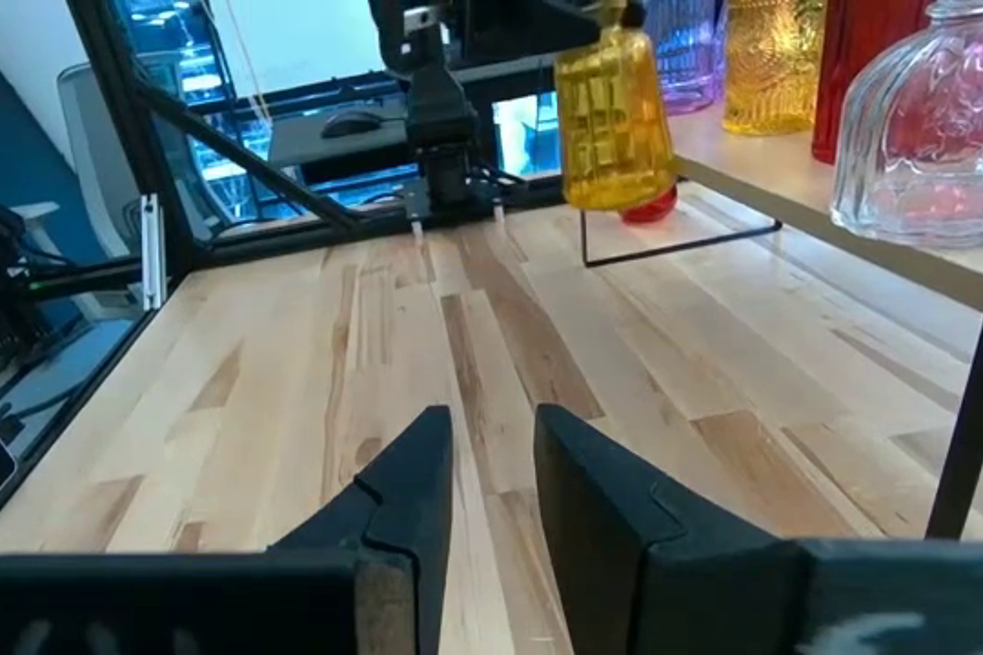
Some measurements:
In the pointing direction, the distance still to close between the jaws and the yellow vase at pixel <614, 124> is 26.0 cm.
Moving straight along its axis, the tool tip reaches the level of the red vase at pixel <872, 33> after 19.4 cm.
In the wrist camera view, aligning the jaws with the red vase at pixel <872, 33> takes a move of 18.2 cm right and 8.7 cm up.
To bring the tool in line with the yellow vase at pixel <614, 124>, nudge it right.
